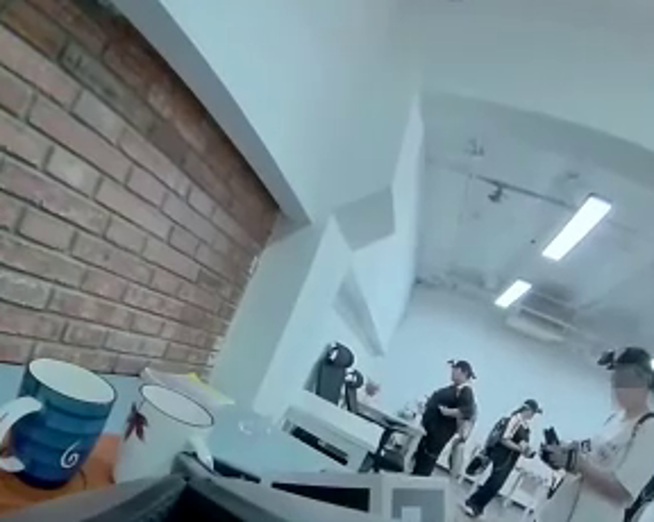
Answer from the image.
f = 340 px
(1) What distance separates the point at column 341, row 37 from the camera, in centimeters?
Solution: 110.1
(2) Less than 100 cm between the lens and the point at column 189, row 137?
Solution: yes
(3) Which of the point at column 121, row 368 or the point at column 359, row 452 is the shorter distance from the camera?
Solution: point at column 121, row 368
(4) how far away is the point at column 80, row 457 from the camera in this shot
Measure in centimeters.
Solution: 18.0
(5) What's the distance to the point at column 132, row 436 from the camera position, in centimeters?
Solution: 23.3
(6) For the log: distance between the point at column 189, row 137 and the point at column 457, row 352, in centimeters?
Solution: 538.5
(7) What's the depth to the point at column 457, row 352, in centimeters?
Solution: 534.5
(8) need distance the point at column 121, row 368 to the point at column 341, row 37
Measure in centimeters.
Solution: 121.0
